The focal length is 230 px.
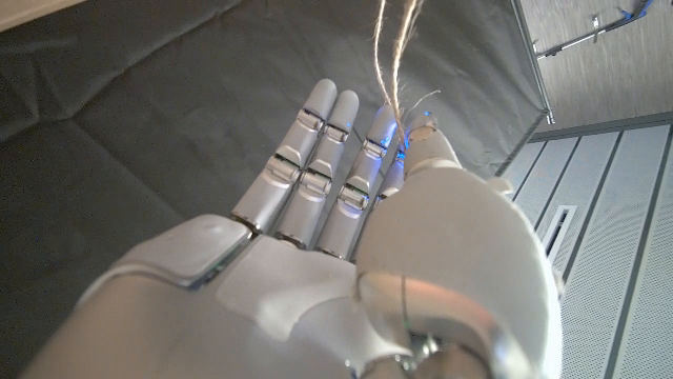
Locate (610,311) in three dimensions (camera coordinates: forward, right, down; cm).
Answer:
(96.7, 111.6, 43.3)

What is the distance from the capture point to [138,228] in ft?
1.28

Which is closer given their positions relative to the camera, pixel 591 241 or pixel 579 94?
pixel 591 241

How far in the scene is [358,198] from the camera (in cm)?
11.9

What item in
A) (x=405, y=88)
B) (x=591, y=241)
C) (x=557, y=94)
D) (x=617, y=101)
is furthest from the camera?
(x=557, y=94)

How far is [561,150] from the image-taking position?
1780 mm

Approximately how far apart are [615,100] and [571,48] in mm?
426

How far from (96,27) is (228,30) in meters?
0.18

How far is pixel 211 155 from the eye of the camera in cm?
42.9

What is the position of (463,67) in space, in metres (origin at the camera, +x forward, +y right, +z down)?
(0.732, 0.384, -0.375)

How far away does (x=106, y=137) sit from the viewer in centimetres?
36.2

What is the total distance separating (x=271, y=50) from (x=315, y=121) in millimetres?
432

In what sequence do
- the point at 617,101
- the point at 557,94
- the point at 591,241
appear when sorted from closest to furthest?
the point at 591,241 < the point at 617,101 < the point at 557,94

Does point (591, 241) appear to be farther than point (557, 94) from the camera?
No

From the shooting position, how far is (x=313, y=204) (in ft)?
0.36

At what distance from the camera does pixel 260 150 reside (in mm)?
467

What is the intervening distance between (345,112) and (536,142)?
2.54 m

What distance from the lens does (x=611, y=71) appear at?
1.46 m

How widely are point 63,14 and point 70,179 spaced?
0.703 ft

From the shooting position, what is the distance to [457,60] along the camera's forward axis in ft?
2.37

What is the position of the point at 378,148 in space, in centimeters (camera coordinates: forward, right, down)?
(12.9, 2.1, -2.5)

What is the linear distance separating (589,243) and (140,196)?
181.2 centimetres

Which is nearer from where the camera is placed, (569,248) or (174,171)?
(174,171)
